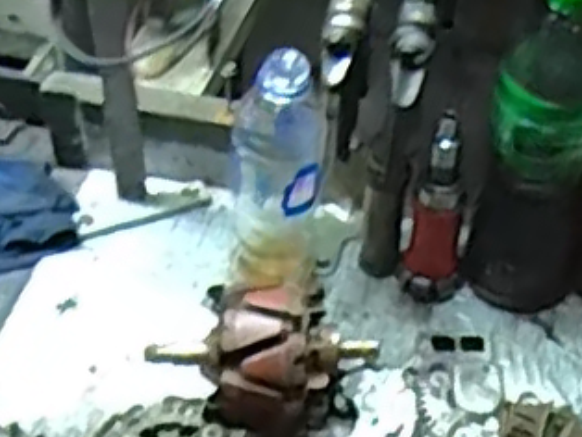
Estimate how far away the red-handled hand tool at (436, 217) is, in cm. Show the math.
Edge pixels: (447, 109), (432, 302)
Physical size across the line of sight ≈ 14.0 cm
Apparent size = √((447 − 432)² + (302 − 109)²) = 194 px
Focal length ≈ 1070 px
Depth = focal length × physical size / apparent size = 1070 × 14.0 / 194 = 77.2 cm
